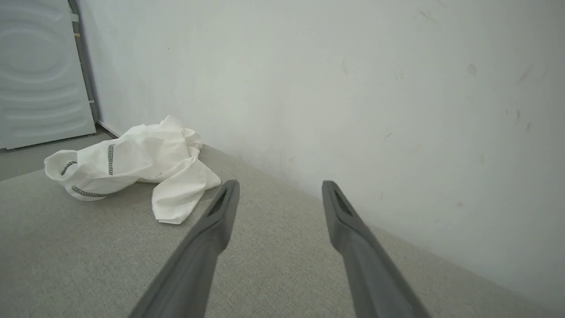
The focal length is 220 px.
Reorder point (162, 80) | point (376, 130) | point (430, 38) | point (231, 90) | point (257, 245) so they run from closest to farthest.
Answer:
point (257, 245), point (430, 38), point (376, 130), point (231, 90), point (162, 80)

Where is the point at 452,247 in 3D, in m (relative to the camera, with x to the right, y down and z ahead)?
(0.310, 0.159, 0.381)

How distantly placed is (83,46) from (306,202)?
1642 millimetres

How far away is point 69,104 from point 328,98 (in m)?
1.497

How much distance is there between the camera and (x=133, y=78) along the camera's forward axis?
3.074 ft

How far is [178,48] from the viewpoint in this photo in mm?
693

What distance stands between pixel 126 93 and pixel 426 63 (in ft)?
3.928

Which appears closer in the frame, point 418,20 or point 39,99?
point 418,20

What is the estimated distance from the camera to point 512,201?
12.20 inches

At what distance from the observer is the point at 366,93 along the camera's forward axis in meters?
0.396

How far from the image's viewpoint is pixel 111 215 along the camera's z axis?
278 mm

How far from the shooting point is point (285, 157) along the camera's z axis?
0.564m

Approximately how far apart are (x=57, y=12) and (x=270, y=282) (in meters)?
1.616

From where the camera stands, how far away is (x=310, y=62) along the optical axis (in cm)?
44.5

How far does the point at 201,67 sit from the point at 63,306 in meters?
0.630

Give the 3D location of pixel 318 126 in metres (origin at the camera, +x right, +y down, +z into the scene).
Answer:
(0.084, -0.069, 0.477)

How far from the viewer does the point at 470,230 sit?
1.168ft

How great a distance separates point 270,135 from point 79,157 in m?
0.380

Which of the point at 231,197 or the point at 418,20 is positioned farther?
the point at 418,20

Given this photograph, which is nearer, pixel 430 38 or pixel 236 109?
pixel 430 38

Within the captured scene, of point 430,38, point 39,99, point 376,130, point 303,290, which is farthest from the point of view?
point 39,99

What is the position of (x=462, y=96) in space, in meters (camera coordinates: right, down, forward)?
(0.271, -0.092, 0.312)

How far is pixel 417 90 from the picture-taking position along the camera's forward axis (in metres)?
0.346
